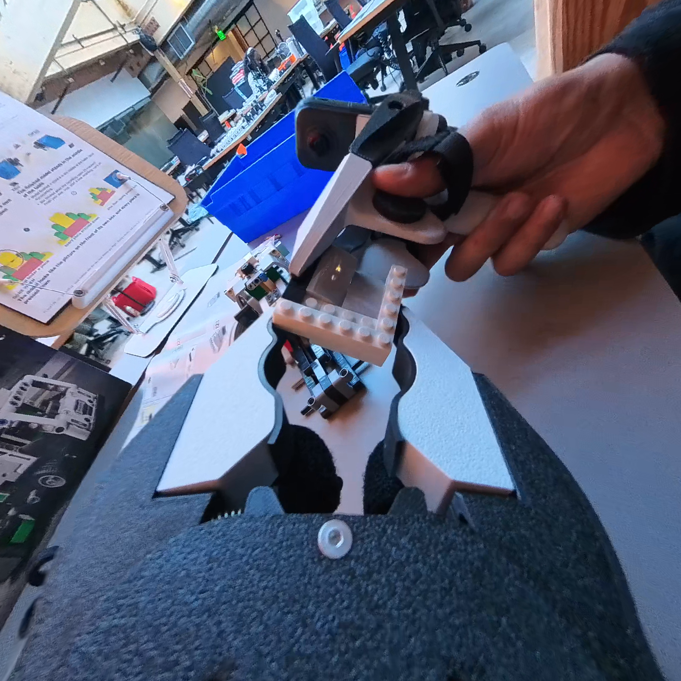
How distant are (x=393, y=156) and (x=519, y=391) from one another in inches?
5.62

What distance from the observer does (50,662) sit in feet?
0.132

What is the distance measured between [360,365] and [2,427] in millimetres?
422

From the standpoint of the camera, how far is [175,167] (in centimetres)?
462.8

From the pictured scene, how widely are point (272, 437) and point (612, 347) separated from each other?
17.9 cm

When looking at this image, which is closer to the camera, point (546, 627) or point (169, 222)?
point (546, 627)

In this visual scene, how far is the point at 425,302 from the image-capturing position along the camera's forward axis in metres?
0.236

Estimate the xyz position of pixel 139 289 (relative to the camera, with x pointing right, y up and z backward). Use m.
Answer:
(-2.534, 0.646, -3.603)

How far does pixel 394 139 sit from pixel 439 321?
4.87 inches

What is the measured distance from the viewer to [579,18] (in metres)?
0.519

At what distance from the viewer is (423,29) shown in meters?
2.493

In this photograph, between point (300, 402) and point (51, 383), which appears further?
point (51, 383)

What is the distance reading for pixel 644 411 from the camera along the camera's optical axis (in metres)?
0.130

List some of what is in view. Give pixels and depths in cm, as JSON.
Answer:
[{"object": "black box lid", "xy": [44, 423], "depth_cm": 35.8}, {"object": "blue bin", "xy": [273, 183], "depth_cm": 46.1}, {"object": "stand", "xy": [74, 206], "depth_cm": 43.6}, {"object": "small sub-assembly", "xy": [258, 283], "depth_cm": 28.9}, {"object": "white L-shaped studded plate", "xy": [342, 325], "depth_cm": 10.9}]

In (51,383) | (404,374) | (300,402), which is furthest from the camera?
(51,383)

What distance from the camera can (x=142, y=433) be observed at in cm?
7.3

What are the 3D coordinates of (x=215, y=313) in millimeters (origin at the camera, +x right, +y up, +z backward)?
(-184, 40, -422)

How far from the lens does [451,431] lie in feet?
0.243
